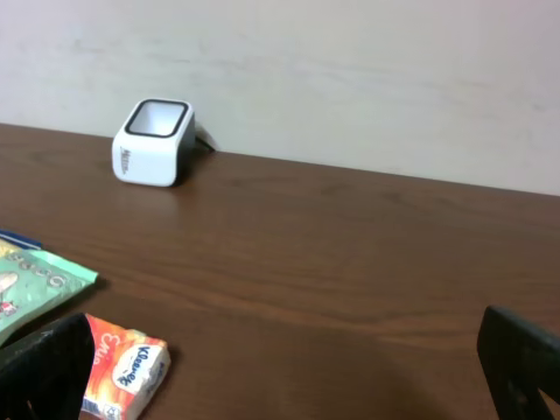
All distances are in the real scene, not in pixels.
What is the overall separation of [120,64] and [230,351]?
0.467 metres

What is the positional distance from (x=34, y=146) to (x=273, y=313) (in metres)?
0.486

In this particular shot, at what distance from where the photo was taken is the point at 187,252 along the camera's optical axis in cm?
38.5

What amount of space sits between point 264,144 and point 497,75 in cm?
33.1

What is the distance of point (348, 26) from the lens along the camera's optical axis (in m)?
0.487

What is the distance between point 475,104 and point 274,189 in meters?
0.296

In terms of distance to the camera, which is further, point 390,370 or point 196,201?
point 196,201

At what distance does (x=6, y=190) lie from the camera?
0.460 meters

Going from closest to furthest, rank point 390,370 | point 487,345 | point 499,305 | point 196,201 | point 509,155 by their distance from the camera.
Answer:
point 487,345
point 390,370
point 499,305
point 196,201
point 509,155

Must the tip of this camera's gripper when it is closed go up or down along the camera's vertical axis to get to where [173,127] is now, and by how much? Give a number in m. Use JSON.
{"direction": "up", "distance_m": 0.140}

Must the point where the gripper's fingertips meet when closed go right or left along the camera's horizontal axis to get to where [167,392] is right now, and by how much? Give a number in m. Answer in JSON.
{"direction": "left", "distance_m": 0.076}

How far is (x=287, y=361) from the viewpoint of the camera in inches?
11.21

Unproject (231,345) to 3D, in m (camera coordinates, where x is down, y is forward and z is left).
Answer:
(0.105, 0.292, 0.037)

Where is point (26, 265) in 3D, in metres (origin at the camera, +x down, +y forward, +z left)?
(0.045, 0.308, 0.208)

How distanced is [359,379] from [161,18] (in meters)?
0.509

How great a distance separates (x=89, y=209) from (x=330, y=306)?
0.978 ft

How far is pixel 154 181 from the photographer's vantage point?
48.0 cm

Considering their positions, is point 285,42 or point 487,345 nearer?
point 487,345

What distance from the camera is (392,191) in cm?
53.1

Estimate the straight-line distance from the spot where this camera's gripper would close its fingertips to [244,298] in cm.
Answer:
24.7

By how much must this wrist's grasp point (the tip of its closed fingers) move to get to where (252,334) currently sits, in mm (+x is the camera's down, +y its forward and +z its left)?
(65, 209, 22)

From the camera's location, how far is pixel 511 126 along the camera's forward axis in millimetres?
518

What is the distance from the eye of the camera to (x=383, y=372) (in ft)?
0.924

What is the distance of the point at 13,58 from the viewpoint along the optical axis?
1.907 ft

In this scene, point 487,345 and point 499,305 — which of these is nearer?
point 487,345

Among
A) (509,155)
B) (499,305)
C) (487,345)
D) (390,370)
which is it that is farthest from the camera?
(509,155)

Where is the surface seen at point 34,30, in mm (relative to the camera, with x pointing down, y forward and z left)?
(-266, 555, 364)
